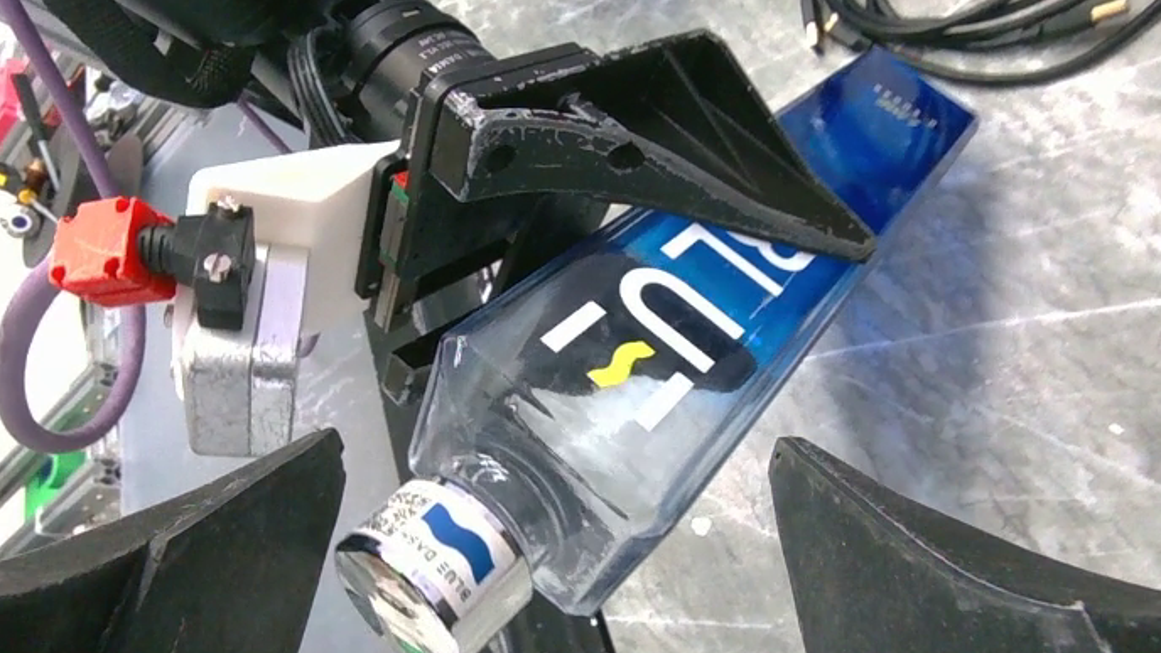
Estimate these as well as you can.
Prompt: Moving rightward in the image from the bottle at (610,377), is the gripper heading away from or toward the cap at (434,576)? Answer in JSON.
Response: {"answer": "away from"}

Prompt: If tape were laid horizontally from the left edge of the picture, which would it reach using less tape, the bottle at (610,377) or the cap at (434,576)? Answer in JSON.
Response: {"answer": "the cap"}

